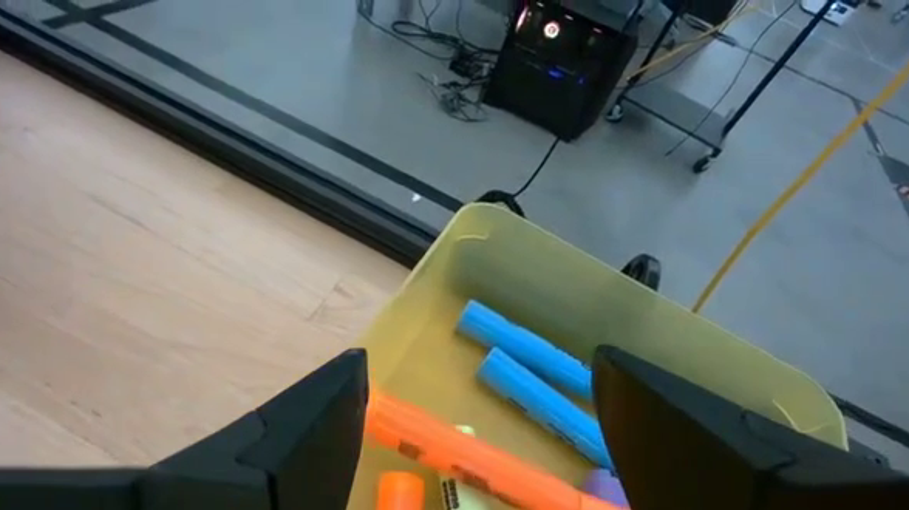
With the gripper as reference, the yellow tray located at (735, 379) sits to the right.
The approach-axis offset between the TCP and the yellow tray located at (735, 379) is 11.1 cm.
